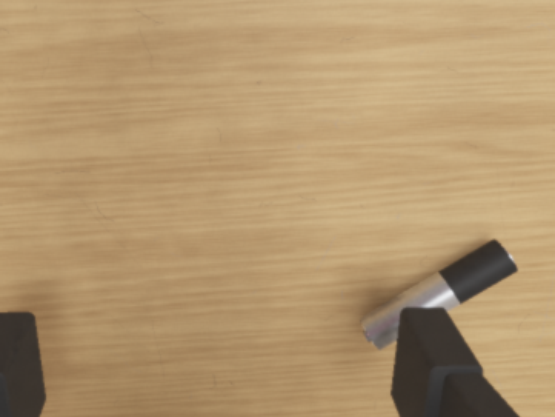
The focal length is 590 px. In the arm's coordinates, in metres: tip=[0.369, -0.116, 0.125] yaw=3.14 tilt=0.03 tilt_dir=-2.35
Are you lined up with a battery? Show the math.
Battery: at (442, 290)
Going straight down, the gripper lands at: (216, 295)
Error right in the image ≈ 0.061 m
Error up in the image ≈ 0.006 m
Image right, in the arm's axes = (cos(yaw), sin(yaw)) = (cos(3.14), sin(3.14)) = (-1.000, 0.002)
Image up, in the arm's axes = (-sin(yaw), cos(yaw)) = (-0.002, -1.000)
Move = error right · image right + error up · image up = 0.061 · (-1.000, 0.002) + 0.006 · (-0.002, -1.000) = (-0.061, -0.006) m
New position = tip + move = (0.369, -0.116) + (-0.061, -0.006) = (0.308, -0.122) m
Length of the move = √((-0.061)² + (-0.006)²) = 0.061 m
Lined up (within 0.02 m)? 0.061 ≥ 0.02, so no
